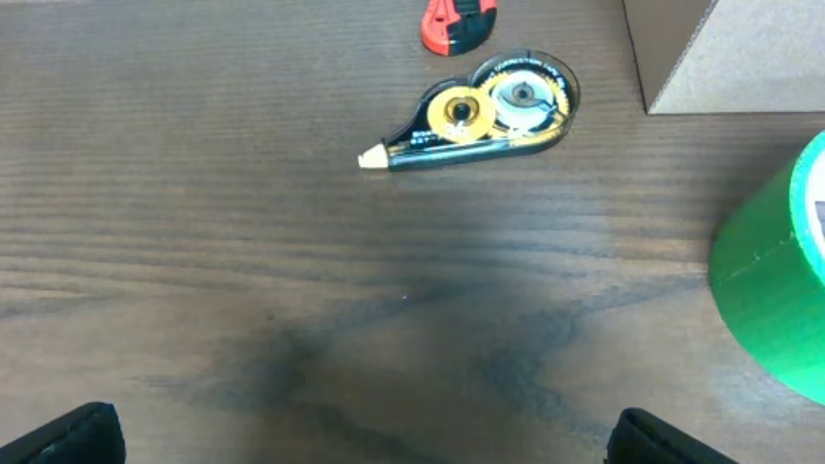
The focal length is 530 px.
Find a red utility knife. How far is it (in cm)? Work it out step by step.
Location: (460, 15)
Opposite edges: (427, 6), (496, 6)
Apparent span = 496 - 427 = 69 px
Real span ~ 3.5 cm
Depth = focal length * real span / apparent span = 530 * 3.5 / 69 = 26.9 cm
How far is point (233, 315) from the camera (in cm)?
23.0
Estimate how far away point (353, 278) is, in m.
0.231
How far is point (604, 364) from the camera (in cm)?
20.1
